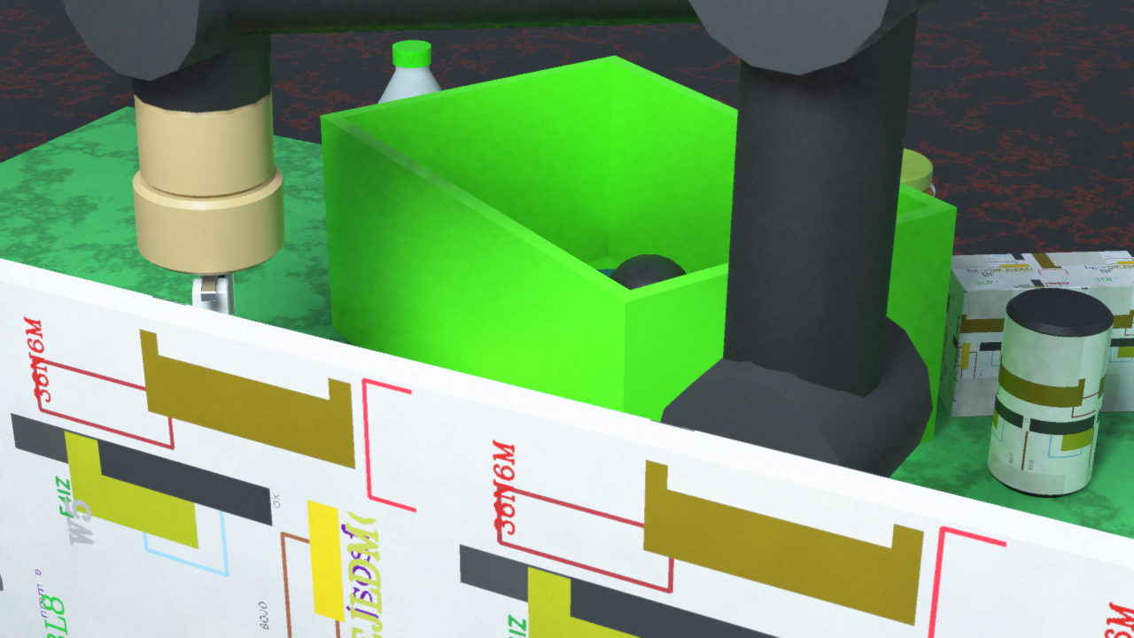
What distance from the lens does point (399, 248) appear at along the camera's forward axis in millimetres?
1285

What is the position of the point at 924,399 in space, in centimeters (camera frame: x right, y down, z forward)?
(17.5, 3.9, 91.2)

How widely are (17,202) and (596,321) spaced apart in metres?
0.753

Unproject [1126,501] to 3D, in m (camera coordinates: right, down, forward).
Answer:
(0.358, 0.117, 1.190)

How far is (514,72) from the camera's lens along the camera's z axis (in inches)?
156.20

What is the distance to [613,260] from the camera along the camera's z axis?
1.522 m

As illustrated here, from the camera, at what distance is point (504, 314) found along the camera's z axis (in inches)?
46.48

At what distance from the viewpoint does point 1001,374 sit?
118.3cm

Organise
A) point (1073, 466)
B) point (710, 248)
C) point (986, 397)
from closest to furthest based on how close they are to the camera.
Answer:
point (1073, 466)
point (986, 397)
point (710, 248)

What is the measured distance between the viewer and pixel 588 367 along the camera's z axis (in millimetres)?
1109

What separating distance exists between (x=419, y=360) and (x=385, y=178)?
129 millimetres

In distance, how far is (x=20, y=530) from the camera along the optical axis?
0.969 meters

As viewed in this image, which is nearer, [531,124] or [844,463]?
[844,463]

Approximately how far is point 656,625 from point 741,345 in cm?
14.3

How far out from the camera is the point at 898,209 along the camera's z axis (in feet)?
3.992

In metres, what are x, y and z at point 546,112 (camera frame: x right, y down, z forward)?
(-0.016, -0.160, 1.439)

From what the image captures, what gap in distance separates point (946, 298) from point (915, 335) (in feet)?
0.106

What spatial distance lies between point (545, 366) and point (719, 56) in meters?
3.003

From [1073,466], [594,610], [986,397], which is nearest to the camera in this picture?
[594,610]

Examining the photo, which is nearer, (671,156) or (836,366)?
(836,366)

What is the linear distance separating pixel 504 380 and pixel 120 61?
34.6cm

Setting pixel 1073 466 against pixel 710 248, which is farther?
pixel 710 248

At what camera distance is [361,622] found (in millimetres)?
877
